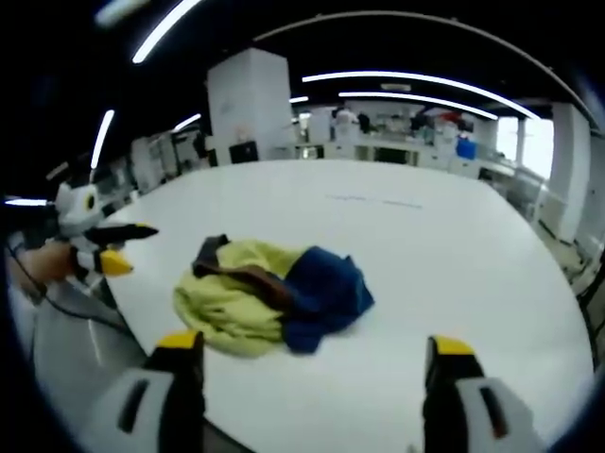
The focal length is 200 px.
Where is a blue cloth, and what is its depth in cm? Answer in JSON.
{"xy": [331, 294], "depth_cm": 21.0}
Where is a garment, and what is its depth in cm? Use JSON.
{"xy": [255, 294], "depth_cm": 21.4}
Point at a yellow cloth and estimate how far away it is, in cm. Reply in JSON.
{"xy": [217, 306], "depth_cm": 20.5}
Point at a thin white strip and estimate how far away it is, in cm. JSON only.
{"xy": [345, 93], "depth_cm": 460.0}
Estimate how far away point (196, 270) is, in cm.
24.4
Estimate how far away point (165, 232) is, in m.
0.470
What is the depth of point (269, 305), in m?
0.207
